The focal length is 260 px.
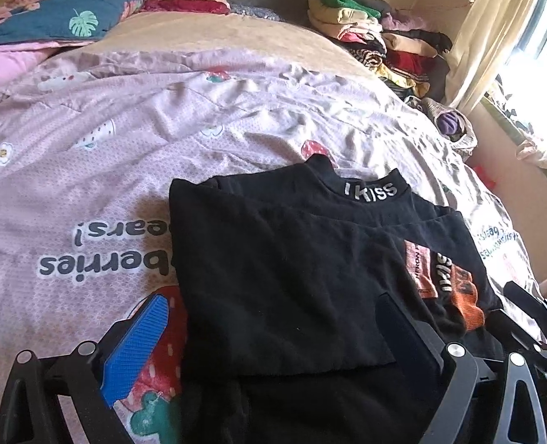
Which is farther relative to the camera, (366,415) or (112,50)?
(112,50)

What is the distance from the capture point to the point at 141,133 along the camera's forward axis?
0.841 feet

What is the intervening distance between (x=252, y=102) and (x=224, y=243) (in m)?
0.27

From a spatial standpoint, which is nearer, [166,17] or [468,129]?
[166,17]

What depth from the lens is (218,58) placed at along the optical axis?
15.67 inches

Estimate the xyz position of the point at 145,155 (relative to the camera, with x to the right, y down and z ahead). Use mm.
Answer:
(-133, -71, 238)

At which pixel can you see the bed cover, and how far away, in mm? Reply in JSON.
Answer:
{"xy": [104, 177], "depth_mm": 205}

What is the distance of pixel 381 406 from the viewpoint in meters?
0.14

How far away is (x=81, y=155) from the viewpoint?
20.8 cm

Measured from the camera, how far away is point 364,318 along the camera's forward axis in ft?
0.58

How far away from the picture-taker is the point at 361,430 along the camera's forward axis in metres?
0.13

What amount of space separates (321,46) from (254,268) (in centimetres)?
117.8

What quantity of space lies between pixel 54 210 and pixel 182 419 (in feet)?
0.66

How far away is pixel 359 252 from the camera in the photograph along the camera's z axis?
0.721ft

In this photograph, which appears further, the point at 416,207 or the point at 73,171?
the point at 416,207

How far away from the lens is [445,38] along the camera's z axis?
123.2 centimetres

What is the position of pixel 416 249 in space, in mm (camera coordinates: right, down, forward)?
(158, 30, 251)

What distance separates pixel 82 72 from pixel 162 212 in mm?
332
